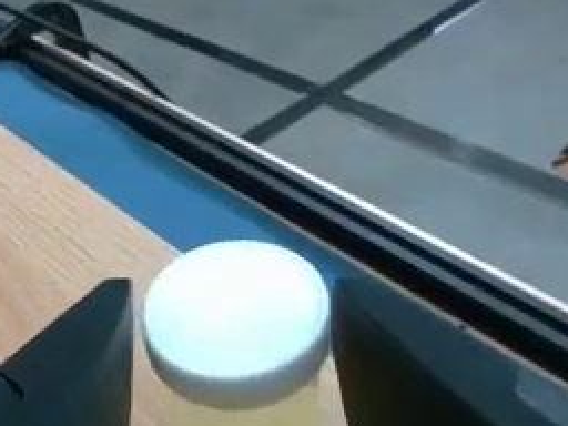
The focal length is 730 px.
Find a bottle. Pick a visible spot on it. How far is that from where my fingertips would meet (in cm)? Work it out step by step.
Where the fingertips would meet: pixel (251, 317), depth ≈ 10.9 cm
Bottle: pixel (238, 298), depth ≈ 10.5 cm
Ahead = object depth - fingertip depth = 10.5 - 10.9 = -0.4 cm
Right of the fingertips ≈ -0.2 cm
Down from the fingertips ≈ -0.3 cm
Distance = √(ahead² + right² + down²) = √((-0.4)² + (-0.2)² + (-0.3)²) = 0.5 cm
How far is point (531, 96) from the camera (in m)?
1.897
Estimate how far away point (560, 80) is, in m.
1.938
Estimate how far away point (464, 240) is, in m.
1.532
